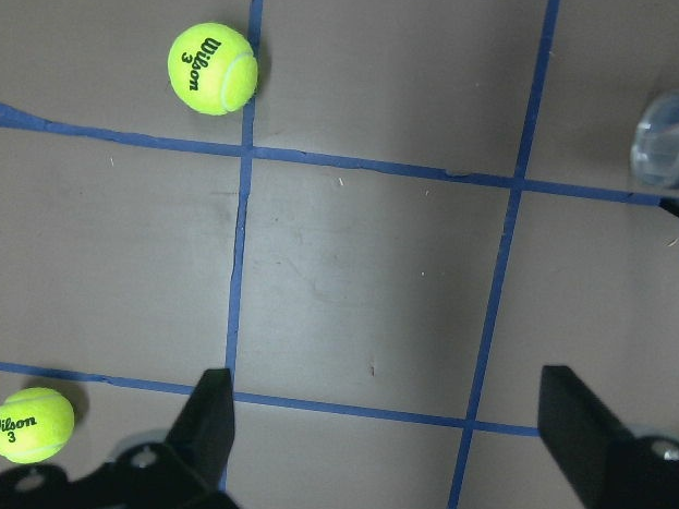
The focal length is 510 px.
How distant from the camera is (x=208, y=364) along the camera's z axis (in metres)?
0.494

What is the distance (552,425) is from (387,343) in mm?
349

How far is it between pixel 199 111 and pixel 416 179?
18.8 cm

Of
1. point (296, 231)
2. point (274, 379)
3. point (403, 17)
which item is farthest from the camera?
point (274, 379)

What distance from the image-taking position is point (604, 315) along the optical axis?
1.535ft

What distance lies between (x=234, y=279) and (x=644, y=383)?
40.2 centimetres

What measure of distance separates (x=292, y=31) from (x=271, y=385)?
12.66 inches

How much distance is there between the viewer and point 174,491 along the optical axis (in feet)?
0.285

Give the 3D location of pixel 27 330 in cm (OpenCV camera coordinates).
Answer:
(-29.8, 7.3, 49.1)

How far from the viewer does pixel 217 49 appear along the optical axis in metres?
0.368

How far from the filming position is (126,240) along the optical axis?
46.6cm

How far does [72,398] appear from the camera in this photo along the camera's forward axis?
1.664 feet

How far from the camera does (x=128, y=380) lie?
50.1cm

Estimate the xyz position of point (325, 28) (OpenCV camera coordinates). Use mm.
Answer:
(-12, -186, 419)

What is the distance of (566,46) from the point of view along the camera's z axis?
16.33 inches

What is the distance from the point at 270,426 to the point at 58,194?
0.964ft

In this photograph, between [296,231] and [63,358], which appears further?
[63,358]

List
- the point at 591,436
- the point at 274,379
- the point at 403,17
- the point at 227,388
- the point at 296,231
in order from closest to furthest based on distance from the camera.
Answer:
the point at 591,436, the point at 227,388, the point at 403,17, the point at 296,231, the point at 274,379

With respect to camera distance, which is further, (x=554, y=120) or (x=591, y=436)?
(x=554, y=120)

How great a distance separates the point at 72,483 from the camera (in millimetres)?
101

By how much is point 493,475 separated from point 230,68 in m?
0.452

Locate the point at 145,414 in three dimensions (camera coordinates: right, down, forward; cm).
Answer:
(-19.2, 15.9, 50.9)

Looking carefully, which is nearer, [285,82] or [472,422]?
[285,82]
